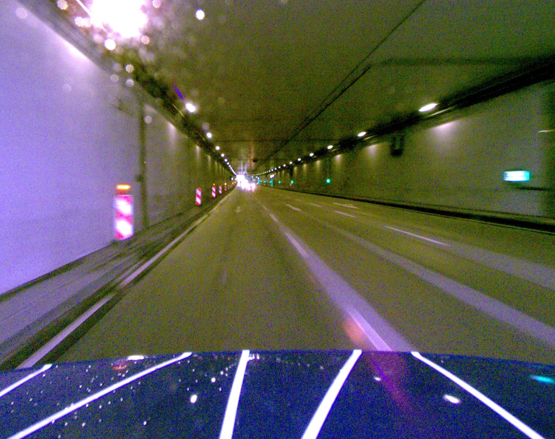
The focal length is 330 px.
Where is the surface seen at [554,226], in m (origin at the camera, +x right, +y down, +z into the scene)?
(7.15, 0.13, 9.47)

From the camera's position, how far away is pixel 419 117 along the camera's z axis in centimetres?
1688

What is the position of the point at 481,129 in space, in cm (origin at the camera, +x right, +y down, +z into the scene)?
(793, -358, 1356)

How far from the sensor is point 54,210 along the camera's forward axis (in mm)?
5248

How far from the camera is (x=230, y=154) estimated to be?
40794 mm

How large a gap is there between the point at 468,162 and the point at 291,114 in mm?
8157

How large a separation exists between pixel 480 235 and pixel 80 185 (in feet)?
30.5

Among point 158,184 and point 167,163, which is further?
point 167,163

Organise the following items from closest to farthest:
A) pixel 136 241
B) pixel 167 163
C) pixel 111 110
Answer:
pixel 111 110
pixel 136 241
pixel 167 163

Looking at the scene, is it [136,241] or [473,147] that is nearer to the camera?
[136,241]

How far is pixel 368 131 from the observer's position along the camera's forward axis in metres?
24.9

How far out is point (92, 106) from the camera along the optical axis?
641cm

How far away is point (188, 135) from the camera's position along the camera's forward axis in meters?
17.9

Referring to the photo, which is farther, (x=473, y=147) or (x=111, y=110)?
(x=473, y=147)

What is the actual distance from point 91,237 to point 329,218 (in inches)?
367

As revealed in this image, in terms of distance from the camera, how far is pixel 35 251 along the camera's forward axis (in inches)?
190

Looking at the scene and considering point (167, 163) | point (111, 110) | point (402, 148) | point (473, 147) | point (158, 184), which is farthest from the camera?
point (402, 148)

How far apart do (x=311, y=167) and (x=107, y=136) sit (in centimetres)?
3944

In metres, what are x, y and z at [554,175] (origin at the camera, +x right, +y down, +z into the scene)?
(8.30, -1.39, 10.81)

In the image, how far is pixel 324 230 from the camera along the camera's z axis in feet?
35.1

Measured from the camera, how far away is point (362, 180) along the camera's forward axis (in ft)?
88.0

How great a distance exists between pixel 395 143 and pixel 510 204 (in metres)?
8.82

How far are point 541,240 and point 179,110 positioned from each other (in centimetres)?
1341
